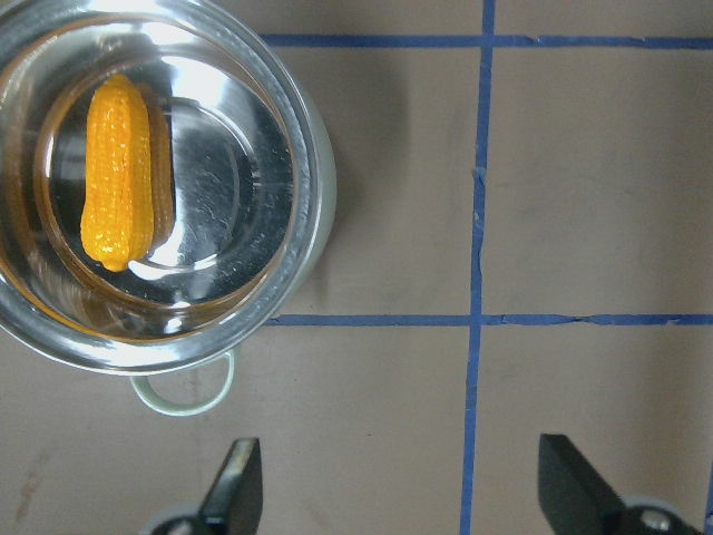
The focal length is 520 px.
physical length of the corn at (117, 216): 136mm.
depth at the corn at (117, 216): 359mm.
